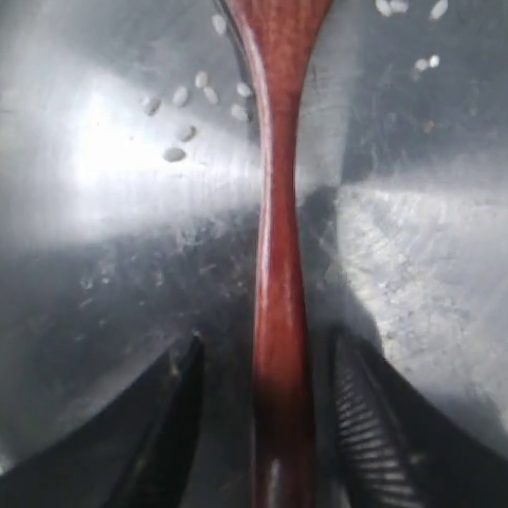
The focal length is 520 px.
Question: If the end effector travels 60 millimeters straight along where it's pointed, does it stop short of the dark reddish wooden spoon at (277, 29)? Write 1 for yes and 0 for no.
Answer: 0

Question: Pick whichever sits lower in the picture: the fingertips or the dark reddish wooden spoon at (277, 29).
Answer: The fingertips

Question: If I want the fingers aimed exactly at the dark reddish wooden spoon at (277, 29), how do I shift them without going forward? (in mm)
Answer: Right: 1 millimeter, then up: 74 millimeters

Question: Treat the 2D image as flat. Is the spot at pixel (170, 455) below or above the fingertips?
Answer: Below

